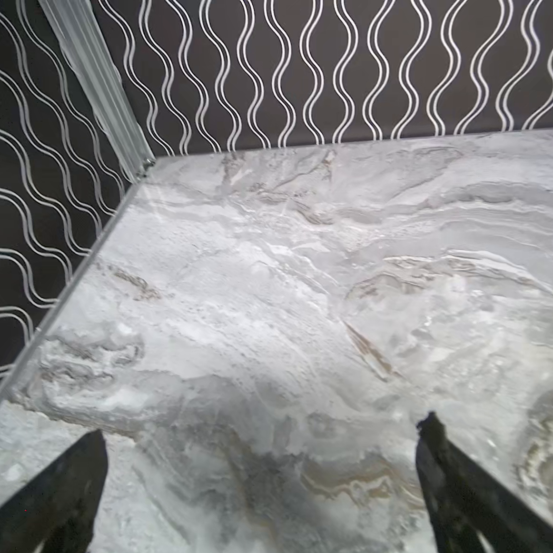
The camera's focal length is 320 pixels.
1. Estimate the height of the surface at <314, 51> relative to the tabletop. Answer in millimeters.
96
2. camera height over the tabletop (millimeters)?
229
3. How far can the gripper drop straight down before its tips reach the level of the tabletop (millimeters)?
126
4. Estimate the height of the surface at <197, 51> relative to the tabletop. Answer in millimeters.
116
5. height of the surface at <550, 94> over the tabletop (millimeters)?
18
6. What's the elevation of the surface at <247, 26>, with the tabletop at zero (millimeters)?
133
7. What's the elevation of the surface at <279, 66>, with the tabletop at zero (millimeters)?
87
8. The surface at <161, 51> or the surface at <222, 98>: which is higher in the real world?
surface at <161, 51>
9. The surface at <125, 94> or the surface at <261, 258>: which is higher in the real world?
surface at <125, 94>
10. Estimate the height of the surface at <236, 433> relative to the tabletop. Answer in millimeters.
0
